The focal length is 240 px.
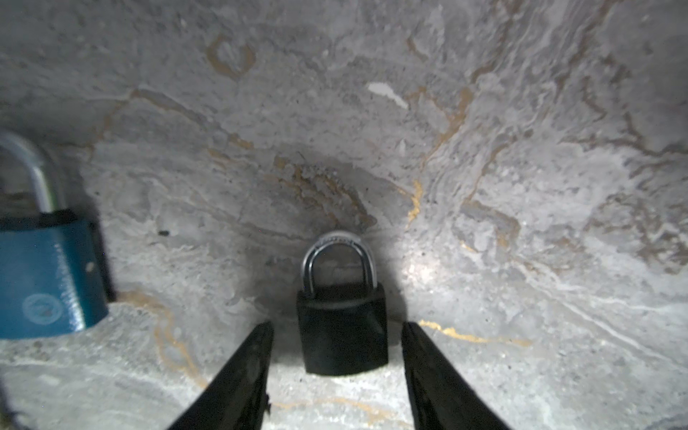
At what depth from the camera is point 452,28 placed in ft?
0.250

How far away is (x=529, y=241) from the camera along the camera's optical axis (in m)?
0.093

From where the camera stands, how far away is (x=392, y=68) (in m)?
0.078

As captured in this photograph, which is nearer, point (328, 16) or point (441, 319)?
point (328, 16)

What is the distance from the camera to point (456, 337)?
0.332 feet

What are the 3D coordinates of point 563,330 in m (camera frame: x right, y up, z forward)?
(0.096, -0.052, 0.102)

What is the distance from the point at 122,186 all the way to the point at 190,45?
0.050 meters

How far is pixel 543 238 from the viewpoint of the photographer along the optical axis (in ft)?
0.305

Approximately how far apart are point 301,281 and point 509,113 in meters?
0.093

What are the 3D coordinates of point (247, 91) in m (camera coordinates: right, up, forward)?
(-0.029, 0.033, 0.078)

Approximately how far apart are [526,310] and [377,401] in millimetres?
73

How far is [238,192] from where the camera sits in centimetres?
8.5

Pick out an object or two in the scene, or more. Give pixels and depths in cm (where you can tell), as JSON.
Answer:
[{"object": "blue padlock", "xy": [48, 275]}, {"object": "marble table", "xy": [484, 186], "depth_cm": 8.8}, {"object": "small black padlock", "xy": [342, 331], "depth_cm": 8.4}]

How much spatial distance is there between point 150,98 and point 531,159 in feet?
0.430

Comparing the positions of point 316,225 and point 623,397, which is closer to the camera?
point 316,225

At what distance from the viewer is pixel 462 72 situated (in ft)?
0.260

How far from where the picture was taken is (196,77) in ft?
0.251
